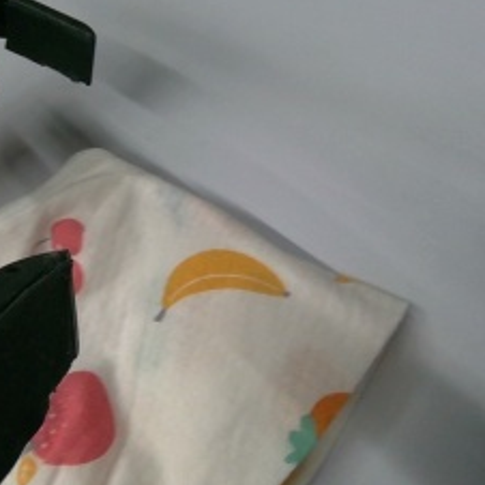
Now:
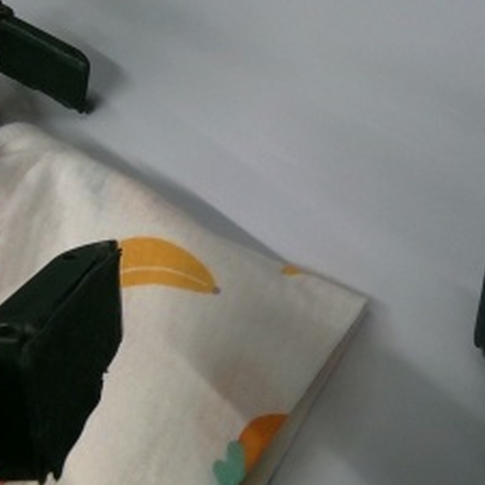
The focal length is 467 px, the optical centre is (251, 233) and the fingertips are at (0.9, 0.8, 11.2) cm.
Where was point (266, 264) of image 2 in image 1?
[322, 274]
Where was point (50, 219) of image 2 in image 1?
[132, 233]
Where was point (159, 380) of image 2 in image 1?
[238, 367]
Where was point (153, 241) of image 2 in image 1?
[229, 253]
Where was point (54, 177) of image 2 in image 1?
[136, 197]
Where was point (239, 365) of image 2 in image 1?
[309, 354]
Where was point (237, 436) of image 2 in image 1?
[309, 411]
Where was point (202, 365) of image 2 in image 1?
[277, 355]
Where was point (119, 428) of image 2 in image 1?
[203, 406]
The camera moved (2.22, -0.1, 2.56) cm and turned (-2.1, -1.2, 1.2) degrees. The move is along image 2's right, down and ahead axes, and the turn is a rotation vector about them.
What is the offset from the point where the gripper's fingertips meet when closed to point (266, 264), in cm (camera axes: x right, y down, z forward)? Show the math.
Same point in image 1: (322, 274)
Lens distortion: small
Without the rotation = (322, 274) rotated by (2.1, 1.2, -1.2) degrees = (333, 255)
Disparity in x = 333 - 266 = 67 px
Pixels from centre = 333 - 251 = 82 px
Depth = (focal length × move right - pixels from centre × move ahead) / disparity = (467 × 2.22 - 82 × 2.56) / 67 = (1036.74 - 209.92) / 67 = 826.82 / 67 = 12.3 cm
Right of the camera = (x - centre x) × depth / focal length = (266 - 251) × 12.3 / 467 = 0.4 cm
Down from the camera = (y - centre y) × depth / focal length = (264 - 233) × 12.3 / 467 = 0.8 cm
Offset = (right, down, depth) - fingertips = (0.4, 0.8, 12.3) - (0.9, 0.8, 11.2) = (-0.5, 0.0, 1.1) cm
Would the fingertips close on that exact spot? maybe
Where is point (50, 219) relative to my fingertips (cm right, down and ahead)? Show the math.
Same point in image 1: (132, 233)
Lens distortion: small
Without the rotation = (132, 233) rotated by (2.1, 1.2, -1.2) degrees = (142, 218)
Disparity in x = 142 - 50 = 92 px
Pixels from centre = 142 - 251 = -109 px
Depth = (focal length × move right - pixels from centre × move ahead) / disparity = (467 × 2.22 - (-109) × 2.56) / 92 = (1036.74 - (-279.04)) / 92 = 1315.78 / 92 = 14.3 cm
Right of the camera = (x - centre x) × depth / focal length = (50 - 251) × 14.3 / 467 = -6.2 cm
Down from the camera = (y - centre y) × depth / focal length = (219 - 233) × 14.3 / 467 = -0.4 cm
Offset = (right, down, depth) - fingertips = (-6.2, -0.4, 14.3) - (0.9, 0.8, 11.2) = (-7.1, -1.2, 3.1) cm
Would the fingertips close on that exact spot? no
